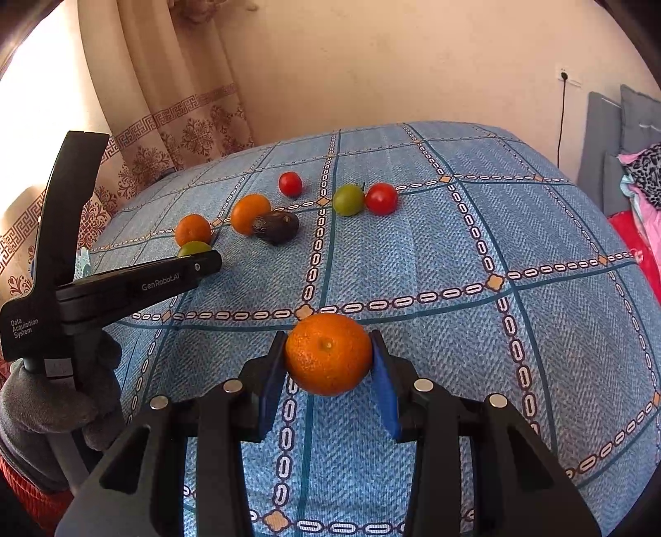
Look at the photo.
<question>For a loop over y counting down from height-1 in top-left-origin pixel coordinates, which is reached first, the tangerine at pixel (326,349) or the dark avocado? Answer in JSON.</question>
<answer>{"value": "the tangerine"}</answer>
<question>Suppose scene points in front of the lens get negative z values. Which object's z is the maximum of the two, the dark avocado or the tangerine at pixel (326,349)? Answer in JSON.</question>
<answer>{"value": "the tangerine"}</answer>
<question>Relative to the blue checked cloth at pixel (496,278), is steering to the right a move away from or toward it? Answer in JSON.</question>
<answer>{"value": "toward"}</answer>
